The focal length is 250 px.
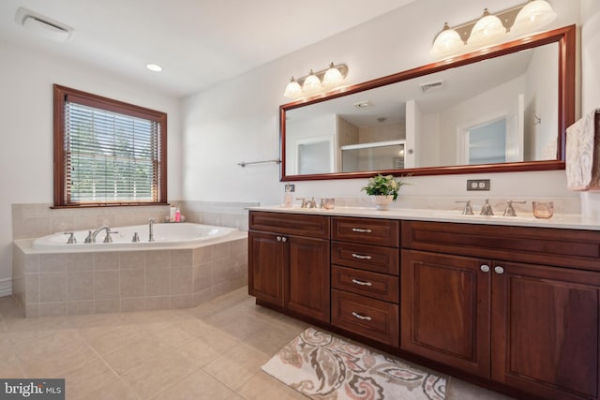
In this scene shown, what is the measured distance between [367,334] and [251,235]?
3.78 ft

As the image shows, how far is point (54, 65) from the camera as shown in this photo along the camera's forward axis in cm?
266

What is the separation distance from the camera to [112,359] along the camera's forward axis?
4.95 feet

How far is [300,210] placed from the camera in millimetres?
1883

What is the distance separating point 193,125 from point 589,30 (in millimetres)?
3768

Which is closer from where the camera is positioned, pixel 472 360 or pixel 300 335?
pixel 472 360

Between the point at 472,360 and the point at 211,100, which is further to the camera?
the point at 211,100

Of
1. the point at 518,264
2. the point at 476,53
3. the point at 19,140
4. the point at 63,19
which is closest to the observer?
the point at 518,264

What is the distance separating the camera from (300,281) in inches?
72.8

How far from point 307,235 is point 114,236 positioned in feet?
8.27

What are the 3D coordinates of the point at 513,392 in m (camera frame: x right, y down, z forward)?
(1.04, 0.94, 1.21)

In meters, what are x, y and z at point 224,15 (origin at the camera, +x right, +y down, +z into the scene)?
(-0.61, -1.50, 2.03)

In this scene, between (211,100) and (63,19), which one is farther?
(211,100)

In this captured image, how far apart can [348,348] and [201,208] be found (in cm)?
263

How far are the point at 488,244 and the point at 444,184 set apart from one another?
0.67 m

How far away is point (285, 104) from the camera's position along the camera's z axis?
2.57 m

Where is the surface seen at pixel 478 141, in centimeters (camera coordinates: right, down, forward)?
(117, -38, 164)

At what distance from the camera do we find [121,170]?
10.6 feet

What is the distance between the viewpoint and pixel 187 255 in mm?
2205

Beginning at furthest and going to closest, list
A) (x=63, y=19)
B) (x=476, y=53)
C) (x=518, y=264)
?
(x=63, y=19) → (x=476, y=53) → (x=518, y=264)

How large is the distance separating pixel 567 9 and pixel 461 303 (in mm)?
1760

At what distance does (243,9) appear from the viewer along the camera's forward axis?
6.44 ft

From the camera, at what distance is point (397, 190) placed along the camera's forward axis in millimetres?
1908
